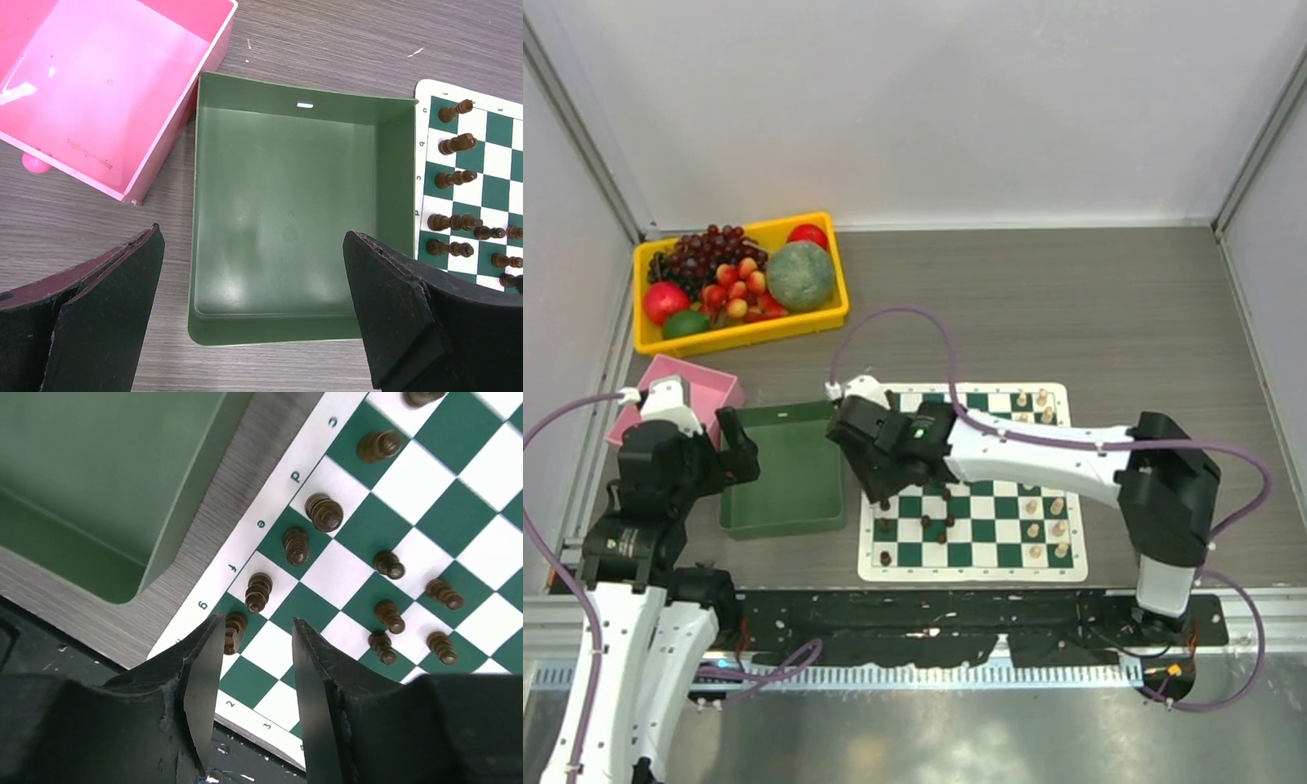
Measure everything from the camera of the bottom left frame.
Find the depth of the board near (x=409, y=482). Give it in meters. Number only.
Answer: 0.20
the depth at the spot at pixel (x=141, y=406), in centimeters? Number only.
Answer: 19
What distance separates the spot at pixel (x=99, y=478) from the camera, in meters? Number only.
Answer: 0.21
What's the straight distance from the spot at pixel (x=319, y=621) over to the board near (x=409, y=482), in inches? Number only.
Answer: 4
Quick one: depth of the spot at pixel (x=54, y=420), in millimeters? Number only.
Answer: 197
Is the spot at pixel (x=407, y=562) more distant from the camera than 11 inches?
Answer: No.
